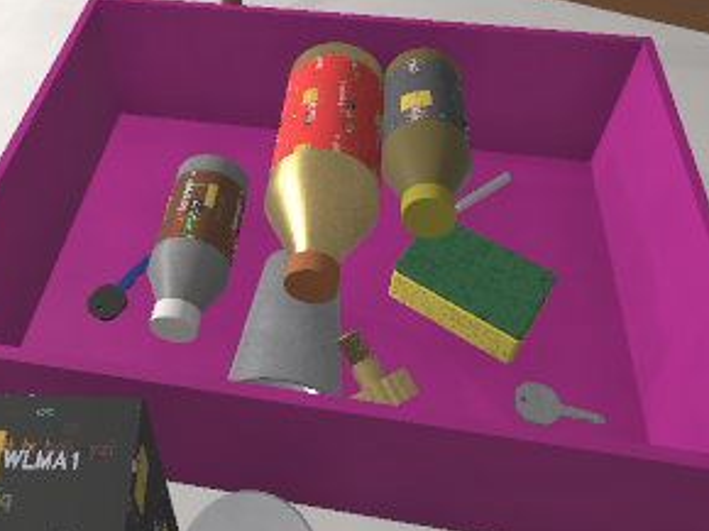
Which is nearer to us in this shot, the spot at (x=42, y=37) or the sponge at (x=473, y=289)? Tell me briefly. Pretty sure it's the sponge at (x=473, y=289).
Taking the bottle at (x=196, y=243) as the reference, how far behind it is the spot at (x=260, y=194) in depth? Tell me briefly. The spot at (x=260, y=194) is 0.098 meters farther back.
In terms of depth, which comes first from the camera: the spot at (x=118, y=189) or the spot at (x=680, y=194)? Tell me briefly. the spot at (x=680, y=194)
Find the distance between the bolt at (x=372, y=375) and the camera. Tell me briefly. 0.427 meters.
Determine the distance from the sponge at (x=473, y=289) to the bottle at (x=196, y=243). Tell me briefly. Just about 0.176 meters.
